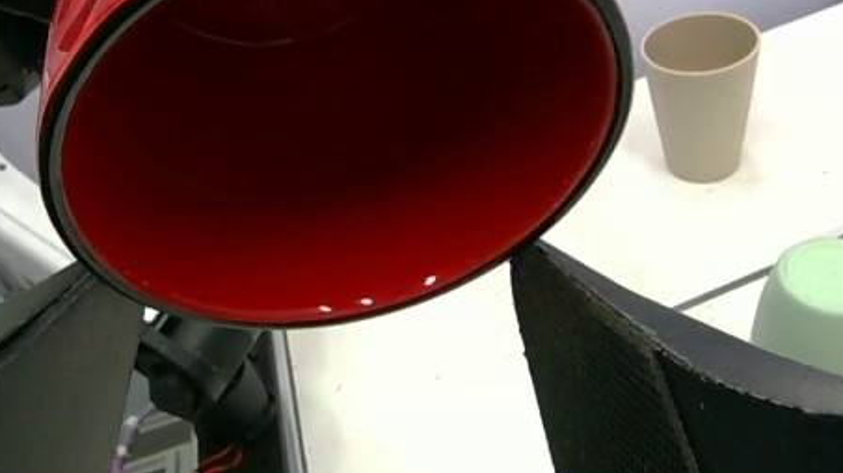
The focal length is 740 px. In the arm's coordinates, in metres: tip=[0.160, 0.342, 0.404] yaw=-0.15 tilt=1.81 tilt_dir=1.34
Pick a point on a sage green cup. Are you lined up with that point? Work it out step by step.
Sage green cup: pixel (838, 298)
Spot straight below the gripper: (324, 241)
Gap right in the image: about 0.187 m
Gap up in the image: about 0.133 m, ignoring height (the point only appears below the landing spot because of the viewpoint)
Image right, in the arm's axes = (cos(yaw), sin(yaw)) = (cos(-0.15), sin(-0.15)) = (0.989, -0.149)
Image up, in the arm's axes = (-sin(yaw), cos(yaw)) = (0.149, 0.989)
Move = gap right * image right + gap up * image up = 0.187 * (0.989, -0.149) + 0.133 * (0.149, 0.989) = (0.205, 0.104) m
New position = tip + move = (0.160, 0.342) + (0.205, 0.104) = (0.365, 0.446) m
Distance to move = sqrt(0.205^2 + 0.104^2) = 0.230 m
Lined up (within 0.02 m)? 0.230 >= 0.02, so no
